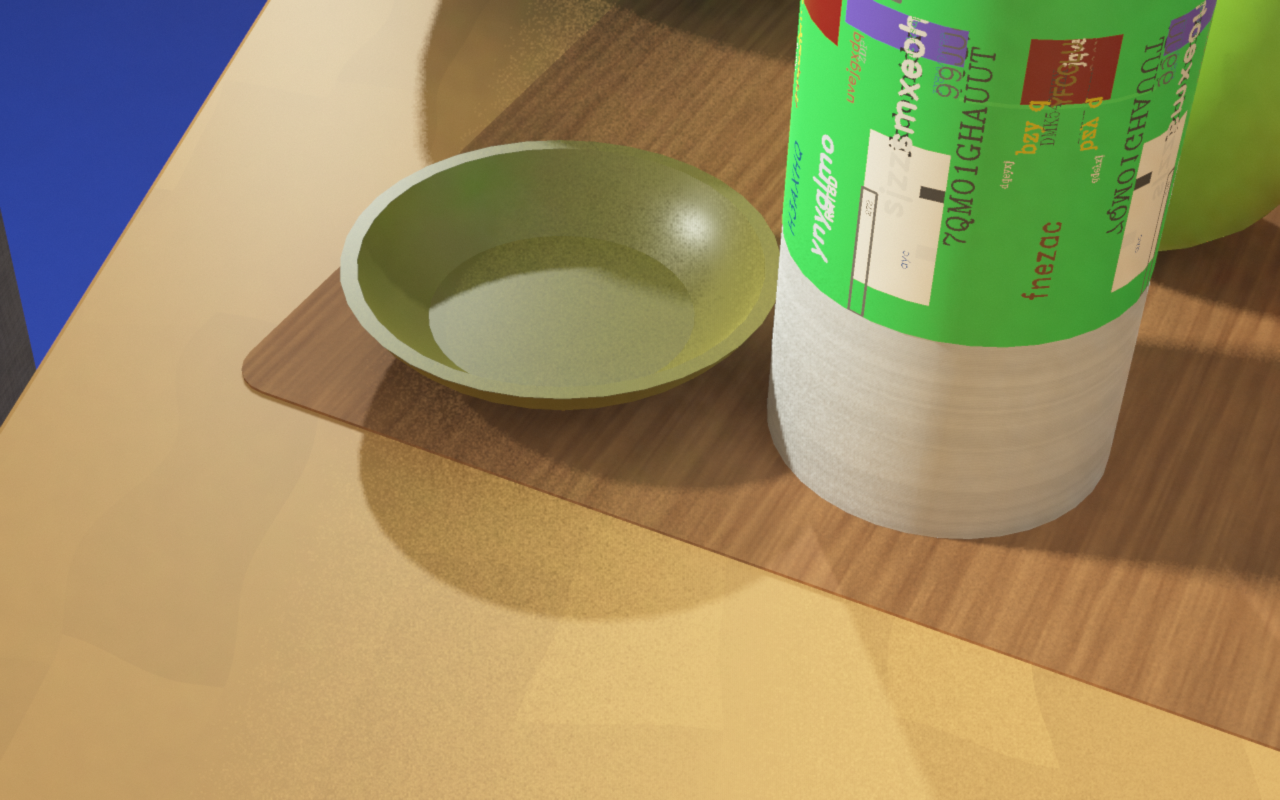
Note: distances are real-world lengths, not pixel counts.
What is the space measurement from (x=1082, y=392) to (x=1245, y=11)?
8.3 cm

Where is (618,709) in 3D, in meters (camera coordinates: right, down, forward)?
(-0.003, 0.046, 0.291)

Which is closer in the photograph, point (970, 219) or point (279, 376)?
point (970, 219)

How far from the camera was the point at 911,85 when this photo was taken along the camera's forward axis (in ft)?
0.892

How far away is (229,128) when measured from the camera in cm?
41.3

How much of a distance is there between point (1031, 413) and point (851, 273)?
0.121ft

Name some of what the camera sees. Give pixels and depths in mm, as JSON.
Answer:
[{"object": "bowl", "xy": [560, 273], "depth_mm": 368}]

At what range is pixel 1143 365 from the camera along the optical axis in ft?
1.172

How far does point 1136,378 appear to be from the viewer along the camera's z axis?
0.354m

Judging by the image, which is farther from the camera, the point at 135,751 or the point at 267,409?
the point at 267,409

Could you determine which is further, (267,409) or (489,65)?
(489,65)

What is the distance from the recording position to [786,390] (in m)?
0.326

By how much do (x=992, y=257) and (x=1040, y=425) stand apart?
0.117 ft

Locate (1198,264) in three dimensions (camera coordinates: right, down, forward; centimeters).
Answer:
(10.9, -2.7, 38.2)

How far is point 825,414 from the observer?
317mm

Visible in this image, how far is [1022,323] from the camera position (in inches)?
11.52

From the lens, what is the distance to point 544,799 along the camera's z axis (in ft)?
0.913

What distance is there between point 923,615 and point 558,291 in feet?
0.323
